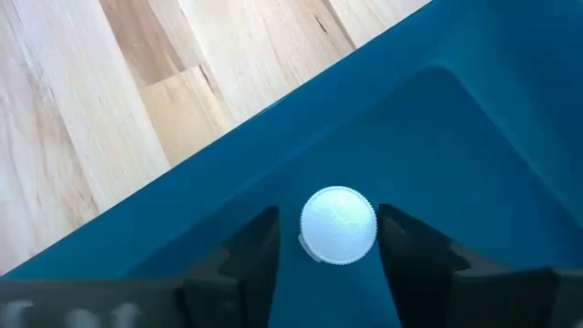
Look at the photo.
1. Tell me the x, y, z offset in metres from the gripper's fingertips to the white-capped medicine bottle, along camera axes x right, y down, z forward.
(0.004, 0.003, -0.005)
